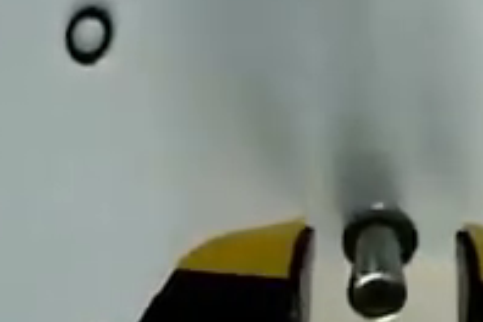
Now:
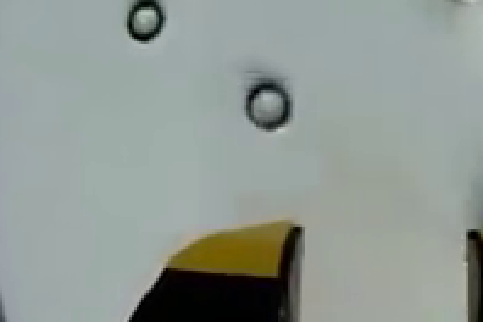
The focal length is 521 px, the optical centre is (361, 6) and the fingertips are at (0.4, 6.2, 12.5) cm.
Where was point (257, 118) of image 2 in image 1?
[77, 48]
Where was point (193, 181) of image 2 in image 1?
[26, 128]
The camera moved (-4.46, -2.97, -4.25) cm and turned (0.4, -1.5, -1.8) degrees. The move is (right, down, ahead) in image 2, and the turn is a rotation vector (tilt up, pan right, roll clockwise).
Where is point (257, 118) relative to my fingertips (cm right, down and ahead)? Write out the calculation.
Match in image 1: (77, 48)
Lens distortion: too large to triangulate
Depth: about 19.0 cm
Right of the camera: about -3.9 cm
Down from the camera: about 4.2 cm
Offset = (right, down, depth) - fingertips = (-3.9, 4.2, 19.0) - (0.4, 6.2, 12.5) = (-4.3, -2.0, 6.5) cm
Between the fingers? no
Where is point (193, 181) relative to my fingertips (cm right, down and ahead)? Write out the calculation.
Match in image 1: (26, 128)
Lens distortion: too large to triangulate
Depth: about 18.4 cm
Right of the camera: about -6.4 cm
Down from the camera: about 6.7 cm
Offset = (right, down, depth) - fingertips = (-6.4, 6.7, 18.4) - (0.4, 6.2, 12.5) = (-6.8, 0.5, 5.9) cm
Between the fingers? no
